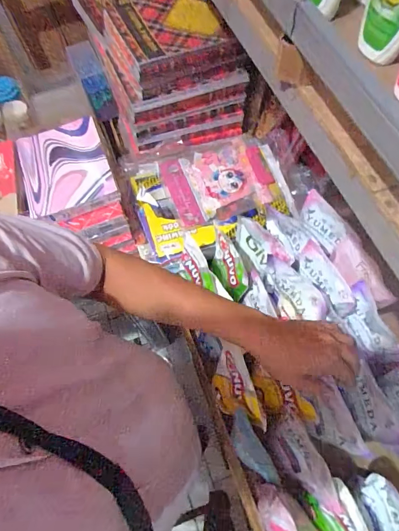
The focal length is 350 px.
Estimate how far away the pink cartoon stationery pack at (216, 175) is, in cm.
74.0
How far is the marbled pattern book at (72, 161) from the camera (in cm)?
66.7
